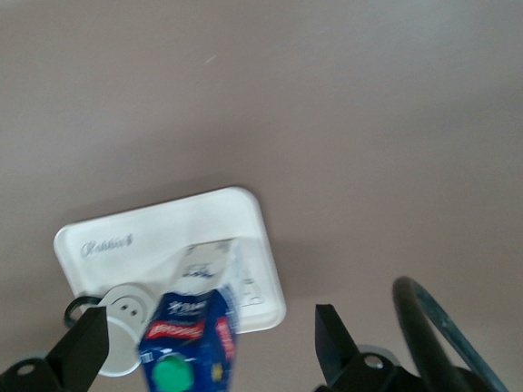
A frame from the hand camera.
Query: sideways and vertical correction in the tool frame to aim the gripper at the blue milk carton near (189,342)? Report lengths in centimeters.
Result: Move the gripper 2.8 centimeters to the left and 10.0 centimeters down.
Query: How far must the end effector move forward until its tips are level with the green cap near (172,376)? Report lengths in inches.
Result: The green cap near (172,376) is 5.0 inches ahead.
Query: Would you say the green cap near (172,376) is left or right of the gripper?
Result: My answer: left.
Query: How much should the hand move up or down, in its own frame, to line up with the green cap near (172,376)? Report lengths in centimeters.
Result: The up/down offset of the green cap near (172,376) from the tool axis, in the gripper's frame, is 12.5 centimeters down.
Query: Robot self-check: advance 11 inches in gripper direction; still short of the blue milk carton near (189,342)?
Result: No.
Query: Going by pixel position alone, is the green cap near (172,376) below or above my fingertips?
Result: The green cap near (172,376) appears below the fingertips in the picture.
